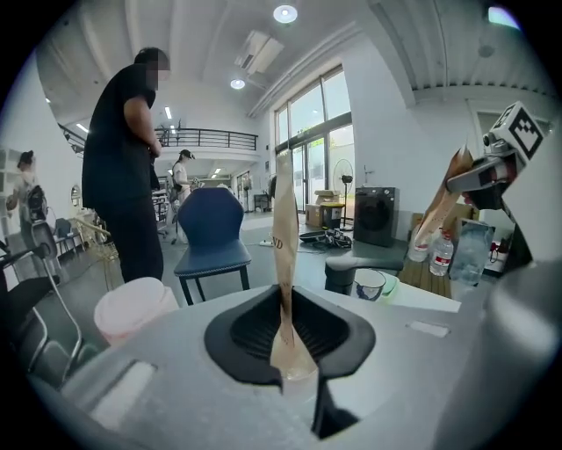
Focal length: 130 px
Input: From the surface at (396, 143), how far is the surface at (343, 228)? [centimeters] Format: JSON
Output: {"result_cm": 197.5}
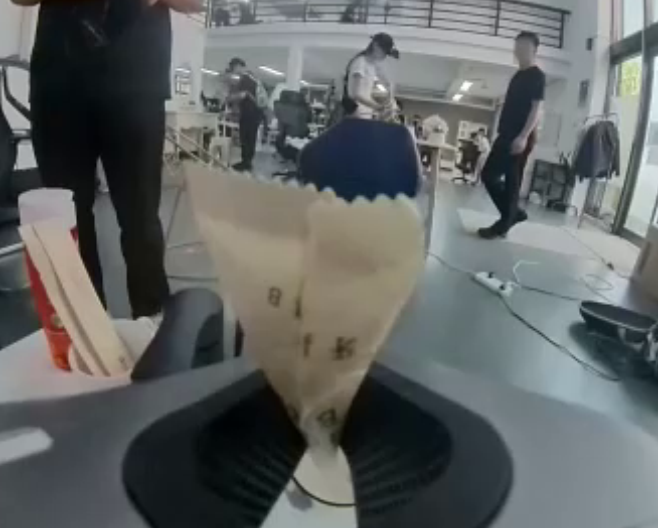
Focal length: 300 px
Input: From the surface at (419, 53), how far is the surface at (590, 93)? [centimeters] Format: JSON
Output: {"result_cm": 305.8}
